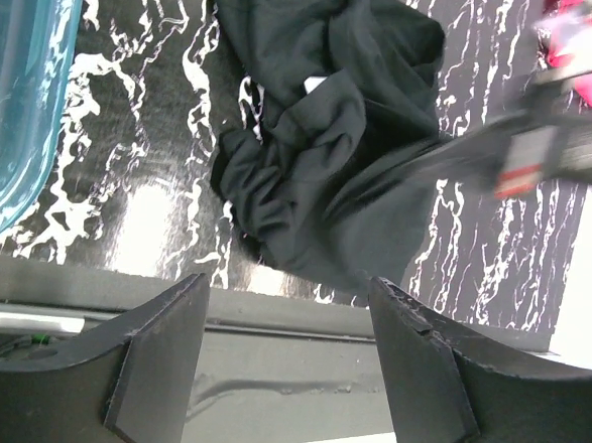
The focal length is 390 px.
Prompt: Which one is closer to the lens, the surface at (434, 356) or the surface at (176, 279), in this image?
Response: The surface at (434, 356).

Prompt: Which one is closer to the lens, the surface at (528, 27) or the surface at (150, 47), in this image?
Response: The surface at (150, 47).

Prompt: Which one is closer to the lens, the surface at (200, 319) or the surface at (111, 106), in this image?
Response: The surface at (200, 319).

Prompt: How far does the surface at (146, 295) lie from the point of view of this shot? Roughly is fine. Don't use digits.
Response: Three hundred thirty-five millimetres.

